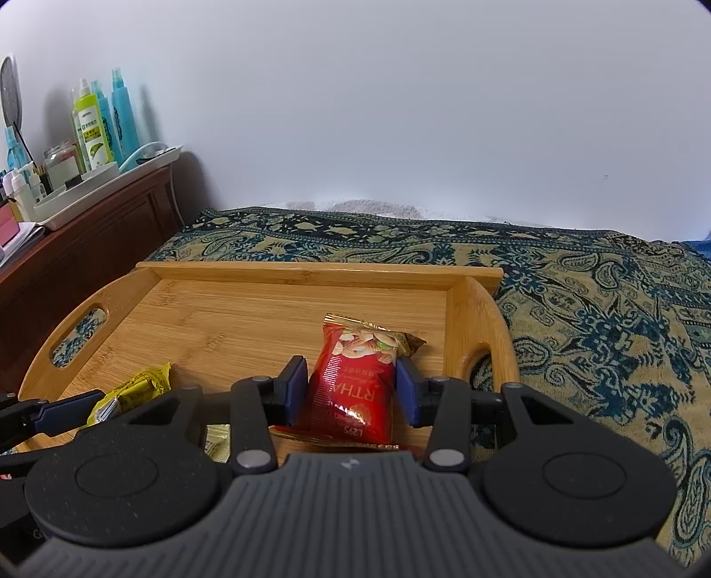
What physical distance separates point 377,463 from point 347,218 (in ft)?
1.251

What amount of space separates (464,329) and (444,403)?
0.123m

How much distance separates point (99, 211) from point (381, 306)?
40.6 cm

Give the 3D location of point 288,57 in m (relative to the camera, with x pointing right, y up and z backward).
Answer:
(-0.091, 0.321, -0.387)

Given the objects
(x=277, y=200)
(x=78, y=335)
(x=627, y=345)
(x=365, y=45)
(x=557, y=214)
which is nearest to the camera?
(x=627, y=345)

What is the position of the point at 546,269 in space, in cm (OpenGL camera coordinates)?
(18.6, 1.3, -27.9)

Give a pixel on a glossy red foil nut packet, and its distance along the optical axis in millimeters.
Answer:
(356, 383), 129 millimeters

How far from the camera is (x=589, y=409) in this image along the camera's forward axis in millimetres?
150

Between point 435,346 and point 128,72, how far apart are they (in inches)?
28.89

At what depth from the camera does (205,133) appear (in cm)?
49.8

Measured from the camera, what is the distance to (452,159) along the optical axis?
408mm

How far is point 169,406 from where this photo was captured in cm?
7.6

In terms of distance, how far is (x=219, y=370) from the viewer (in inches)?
8.18

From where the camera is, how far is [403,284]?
0.253m

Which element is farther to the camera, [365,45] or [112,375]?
[365,45]

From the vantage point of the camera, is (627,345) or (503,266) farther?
(503,266)

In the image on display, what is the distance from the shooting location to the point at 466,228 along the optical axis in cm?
37.7

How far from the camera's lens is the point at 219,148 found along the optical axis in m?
0.508
